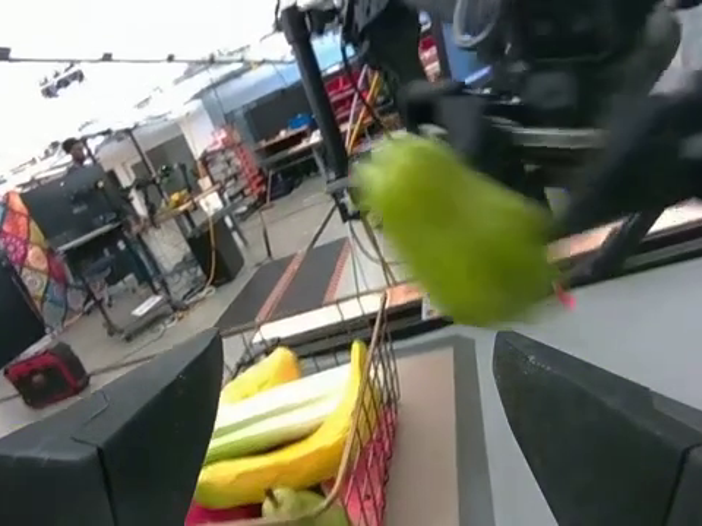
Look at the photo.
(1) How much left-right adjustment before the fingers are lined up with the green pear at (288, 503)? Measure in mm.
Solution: Left: 30 millimetres.
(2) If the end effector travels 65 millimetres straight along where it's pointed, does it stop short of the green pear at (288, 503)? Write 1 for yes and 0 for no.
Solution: 1
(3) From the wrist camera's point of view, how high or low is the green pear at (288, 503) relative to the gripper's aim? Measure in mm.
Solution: Down: 207 millimetres.
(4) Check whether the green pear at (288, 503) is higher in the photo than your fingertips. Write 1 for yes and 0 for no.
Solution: 0.
